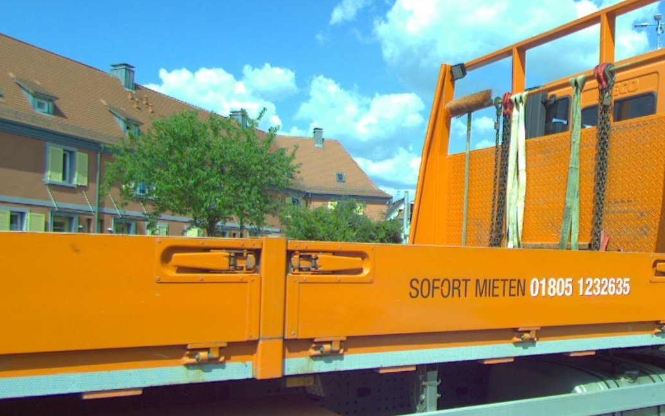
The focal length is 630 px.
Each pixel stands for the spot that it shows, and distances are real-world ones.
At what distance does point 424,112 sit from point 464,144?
0.45 metres

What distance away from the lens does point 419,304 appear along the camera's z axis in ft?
7.24

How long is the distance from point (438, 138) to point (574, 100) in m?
1.11

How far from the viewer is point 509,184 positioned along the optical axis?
14.5ft

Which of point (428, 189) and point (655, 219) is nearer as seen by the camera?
point (655, 219)

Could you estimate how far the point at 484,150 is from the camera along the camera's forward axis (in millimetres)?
4736

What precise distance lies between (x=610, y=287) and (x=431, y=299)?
95cm

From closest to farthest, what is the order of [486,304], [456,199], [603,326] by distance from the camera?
[486,304]
[603,326]
[456,199]

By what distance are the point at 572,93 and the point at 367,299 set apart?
8.45 feet

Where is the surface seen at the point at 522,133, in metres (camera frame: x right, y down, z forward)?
(1.38, -0.52, 4.49)

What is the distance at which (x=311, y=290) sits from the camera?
197 centimetres

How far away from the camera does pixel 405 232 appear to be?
512cm

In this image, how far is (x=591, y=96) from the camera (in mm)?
3874

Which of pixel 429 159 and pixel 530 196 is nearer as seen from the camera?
pixel 530 196

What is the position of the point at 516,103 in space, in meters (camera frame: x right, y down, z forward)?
(1.32, -0.72, 4.46)

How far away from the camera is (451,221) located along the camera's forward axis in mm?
5156

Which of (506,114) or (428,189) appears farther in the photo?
(428,189)

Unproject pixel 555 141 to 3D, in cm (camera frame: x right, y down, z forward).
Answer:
(147, -43, 407)

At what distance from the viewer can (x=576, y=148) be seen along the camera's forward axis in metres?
3.97

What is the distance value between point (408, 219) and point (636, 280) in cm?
254

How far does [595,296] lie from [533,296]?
39 centimetres

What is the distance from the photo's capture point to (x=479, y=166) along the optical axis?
4783mm

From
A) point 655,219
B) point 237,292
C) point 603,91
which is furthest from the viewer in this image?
point 603,91
